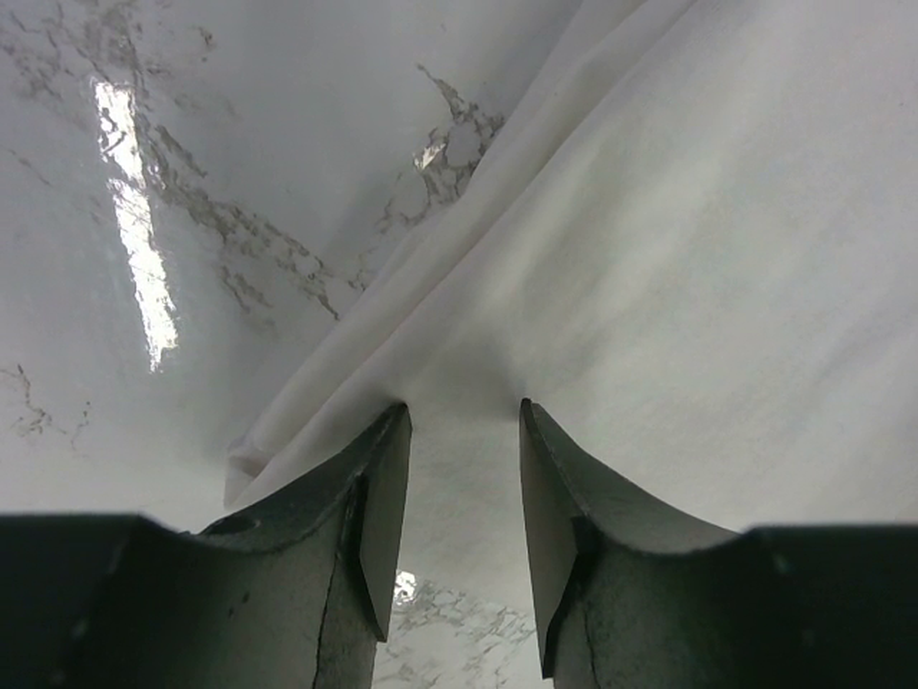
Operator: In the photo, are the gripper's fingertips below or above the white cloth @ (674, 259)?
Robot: below
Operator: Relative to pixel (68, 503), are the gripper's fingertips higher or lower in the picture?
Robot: higher
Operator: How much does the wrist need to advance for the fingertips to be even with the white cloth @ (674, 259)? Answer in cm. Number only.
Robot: 2.9
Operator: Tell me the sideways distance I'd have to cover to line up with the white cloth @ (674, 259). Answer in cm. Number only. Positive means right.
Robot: 5.5
